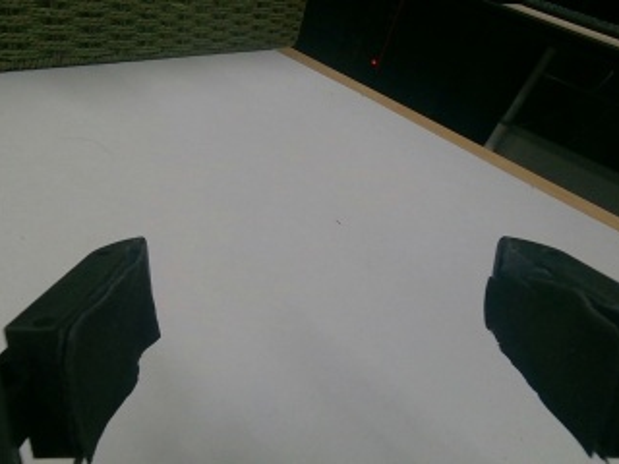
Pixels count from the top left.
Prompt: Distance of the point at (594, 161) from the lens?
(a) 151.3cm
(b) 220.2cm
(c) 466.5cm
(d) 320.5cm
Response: a

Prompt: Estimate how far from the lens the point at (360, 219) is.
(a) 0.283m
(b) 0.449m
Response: a

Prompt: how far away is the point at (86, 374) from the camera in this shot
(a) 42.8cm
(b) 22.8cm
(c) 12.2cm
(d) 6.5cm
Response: d

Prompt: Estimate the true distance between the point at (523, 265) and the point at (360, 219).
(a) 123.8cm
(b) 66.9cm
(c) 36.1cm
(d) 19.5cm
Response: d

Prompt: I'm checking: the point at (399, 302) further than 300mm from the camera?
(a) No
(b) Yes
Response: a

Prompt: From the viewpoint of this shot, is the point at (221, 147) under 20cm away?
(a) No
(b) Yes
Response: a

